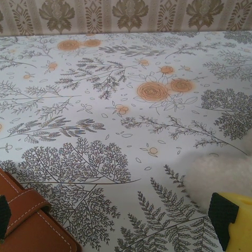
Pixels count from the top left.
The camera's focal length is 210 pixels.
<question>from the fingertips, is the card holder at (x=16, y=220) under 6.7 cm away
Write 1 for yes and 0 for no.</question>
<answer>0</answer>
